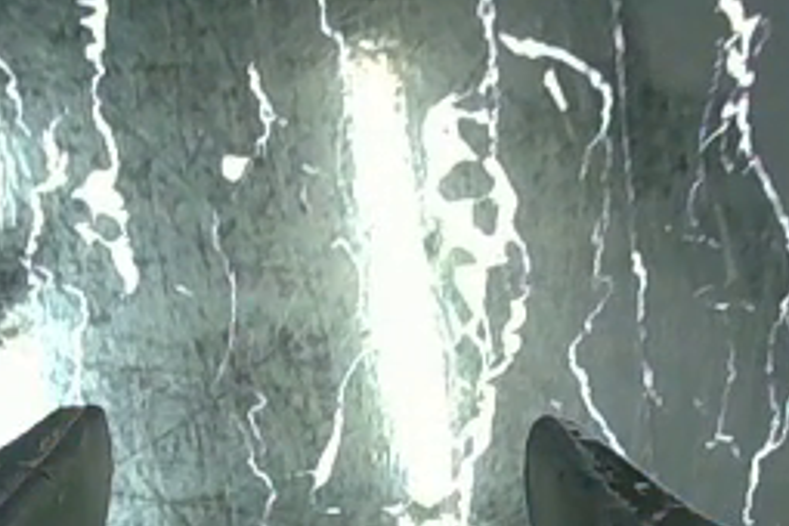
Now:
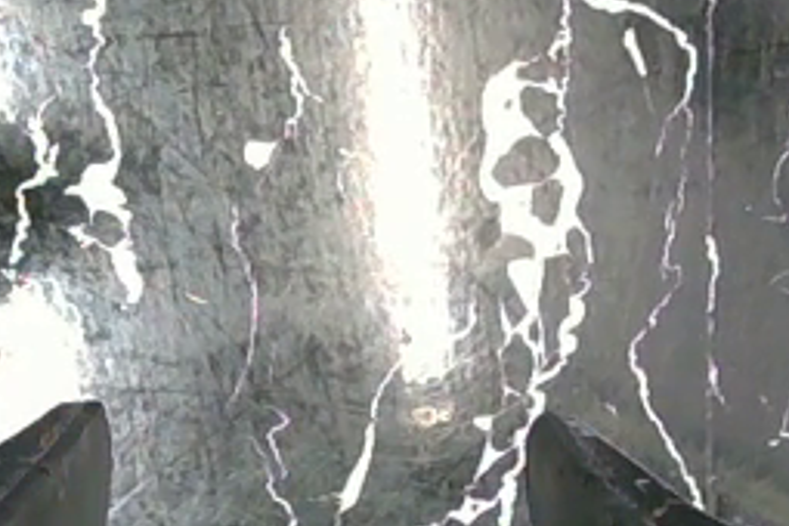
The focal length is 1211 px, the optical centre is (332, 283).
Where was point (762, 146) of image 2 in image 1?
[676, 174]
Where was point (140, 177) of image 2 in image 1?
[135, 185]
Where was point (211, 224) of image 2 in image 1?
[195, 226]
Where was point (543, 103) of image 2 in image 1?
[476, 132]
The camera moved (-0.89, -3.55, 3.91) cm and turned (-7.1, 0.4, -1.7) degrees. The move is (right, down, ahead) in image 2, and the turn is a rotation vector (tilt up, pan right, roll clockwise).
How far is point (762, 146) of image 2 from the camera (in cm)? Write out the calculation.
Same point in image 1: (676, 174)
Lens distortion: small
With the camera's turn undone = (676, 174) rotated by (7.1, -0.4, 1.7) degrees = (679, 31)
Parallax in y = 31 − 146 = -115 px
Pixels from centre = 31 − 283 = -252 px
Depth = (focal length × move down − pixels from centre × move ahead) / parallax = (1211 × (-3.55) − (-252) × 3.91) / (-115) = (-4299.05 − (-985.32)) / (-115) = -3313.73 / (-115) = 28.8 cm
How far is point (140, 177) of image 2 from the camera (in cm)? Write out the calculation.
Same point in image 1: (135, 185)
Lens distortion: small
With the camera's turn undone = (135, 185) rotated by (7.1, -0.4, 1.7) degrees = (128, 25)
Parallax in y = 25 − 177 = -152 px
Pixels from centre = 25 − 283 = -258 px
Depth = (focal length × move down − pixels from centre × move ahead) / parallax = (1211 × (-3.55) − (-258) × 3.91) / (-152) = (-4299.05 − (-1008.78)) / (-152) = -3290.27 / (-152) = 21.6 cm
